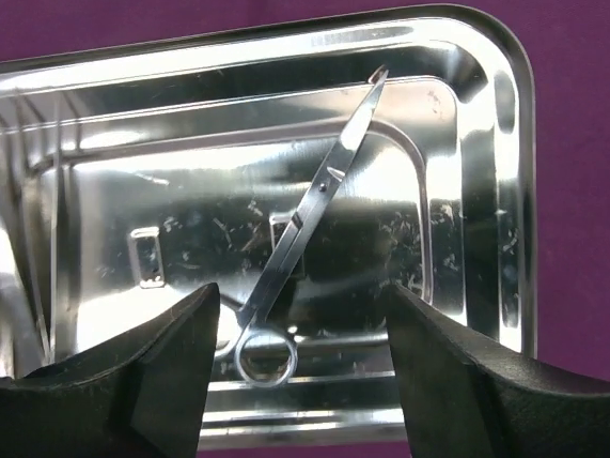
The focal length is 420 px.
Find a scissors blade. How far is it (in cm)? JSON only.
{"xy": [333, 168], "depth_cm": 16.8}
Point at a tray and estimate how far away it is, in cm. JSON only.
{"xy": [149, 167], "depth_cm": 17.4}
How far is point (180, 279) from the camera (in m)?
0.182
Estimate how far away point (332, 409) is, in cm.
18.6
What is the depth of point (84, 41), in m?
0.168
